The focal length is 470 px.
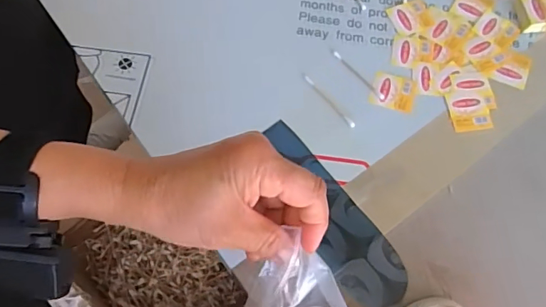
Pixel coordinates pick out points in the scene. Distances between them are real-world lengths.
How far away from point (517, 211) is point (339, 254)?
681mm

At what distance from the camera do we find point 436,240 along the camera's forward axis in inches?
34.87

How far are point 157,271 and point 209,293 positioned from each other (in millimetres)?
93

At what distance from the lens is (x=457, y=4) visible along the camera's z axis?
51.8 cm

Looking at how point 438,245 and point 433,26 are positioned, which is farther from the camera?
point 438,245

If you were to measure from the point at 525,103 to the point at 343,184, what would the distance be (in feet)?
0.695

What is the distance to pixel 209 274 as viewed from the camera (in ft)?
2.576

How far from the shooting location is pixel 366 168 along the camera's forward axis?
1.452 feet

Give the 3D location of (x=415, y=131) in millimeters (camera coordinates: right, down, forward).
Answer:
(140, -22, 456)

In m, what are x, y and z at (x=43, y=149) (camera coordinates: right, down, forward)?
(-0.128, -0.002, 0.259)

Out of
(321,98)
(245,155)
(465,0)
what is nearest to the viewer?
(245,155)

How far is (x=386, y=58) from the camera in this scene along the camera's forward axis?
49.1 centimetres

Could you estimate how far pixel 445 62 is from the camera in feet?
1.603

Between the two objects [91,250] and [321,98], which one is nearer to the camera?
[321,98]

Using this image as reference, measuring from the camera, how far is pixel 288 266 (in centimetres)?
28.5

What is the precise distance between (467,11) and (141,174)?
1.384ft

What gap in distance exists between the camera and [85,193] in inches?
9.99

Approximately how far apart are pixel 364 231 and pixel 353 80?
158 mm

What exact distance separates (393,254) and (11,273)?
0.968 ft

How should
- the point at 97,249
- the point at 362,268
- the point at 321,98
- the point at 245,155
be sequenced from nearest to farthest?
the point at 245,155, the point at 362,268, the point at 321,98, the point at 97,249

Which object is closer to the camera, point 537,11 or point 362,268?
point 362,268

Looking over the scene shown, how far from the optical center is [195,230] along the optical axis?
255mm

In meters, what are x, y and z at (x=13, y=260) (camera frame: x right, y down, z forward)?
(-0.150, 0.062, 0.270)
